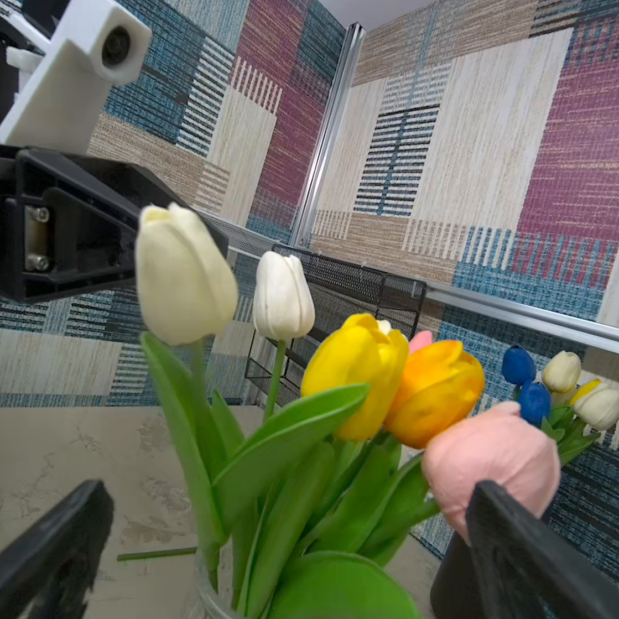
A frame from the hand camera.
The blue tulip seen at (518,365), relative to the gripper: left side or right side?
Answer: Going by the photo, right.
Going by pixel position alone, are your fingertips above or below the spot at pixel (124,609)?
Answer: The fingertips appear above the spot at pixel (124,609) in the shot.
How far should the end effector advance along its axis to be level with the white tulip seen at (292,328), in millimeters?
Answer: The white tulip seen at (292,328): 106 mm.
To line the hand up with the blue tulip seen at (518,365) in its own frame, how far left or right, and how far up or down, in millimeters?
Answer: Move 269 mm to the right and 177 mm down.
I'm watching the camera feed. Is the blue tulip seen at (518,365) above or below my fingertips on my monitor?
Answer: In the shot, the blue tulip seen at (518,365) is above the fingertips.
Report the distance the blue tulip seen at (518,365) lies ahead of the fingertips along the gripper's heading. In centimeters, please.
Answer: Estimated 28.6 cm.
